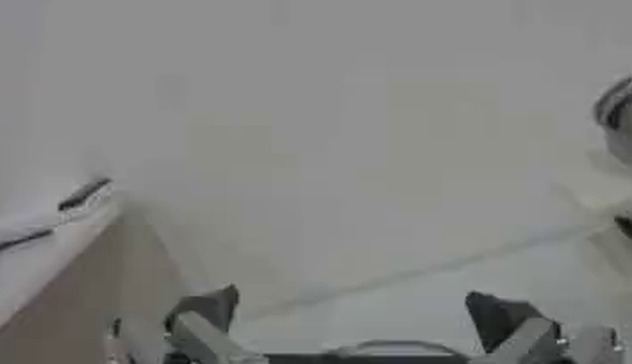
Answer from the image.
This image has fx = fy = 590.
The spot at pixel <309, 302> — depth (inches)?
The spot at pixel <309, 302> sits about 31.1 inches away.
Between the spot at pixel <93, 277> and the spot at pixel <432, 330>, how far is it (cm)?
Straight line: 46.7 centimetres.
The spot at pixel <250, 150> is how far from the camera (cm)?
The spot at pixel <250, 150> sits about 74.2 centimetres away.
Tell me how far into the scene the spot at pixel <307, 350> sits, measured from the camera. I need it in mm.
686 millimetres.
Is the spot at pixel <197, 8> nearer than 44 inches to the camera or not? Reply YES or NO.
YES.
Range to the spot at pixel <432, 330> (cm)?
Maybe 63.6 centimetres.
